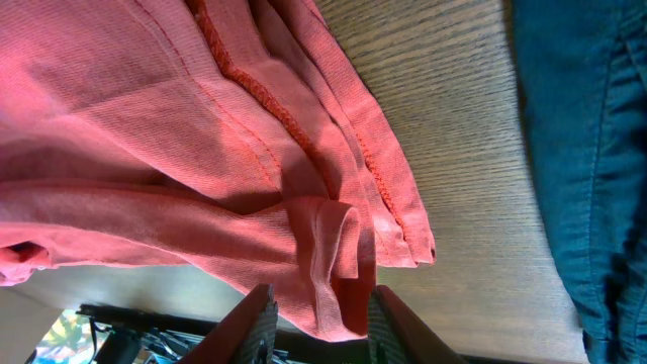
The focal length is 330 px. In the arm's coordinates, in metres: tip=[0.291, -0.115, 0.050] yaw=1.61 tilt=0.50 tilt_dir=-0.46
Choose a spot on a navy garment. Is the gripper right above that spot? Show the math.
Navy garment: pixel (580, 36)
Spot straight below the gripper: (343, 218)
Gap right in the image ≈ 0.047 m
Gap up in the image ≈ 0.059 m
Image right, in the arm's axes = (cos(yaw), sin(yaw)) = (cos(1.61), sin(1.61)) = (-0.039, 0.999)
Image up, in the arm's axes = (-sin(yaw), cos(yaw)) = (-0.999, -0.039)
Move = gap right × image right + gap up × image up = 0.047 × (-0.039, 0.999) + 0.059 × (-0.999, -0.039) = (-0.061, 0.045) m
New position = tip + move = (0.291, -0.115) + (-0.061, 0.045) = (0.230, -0.070) m
Distance to move = √((-0.061)² + 0.045²) = 0.076 m
Lined up (within 0.02 m)? 0.076 ≥ 0.02, so no
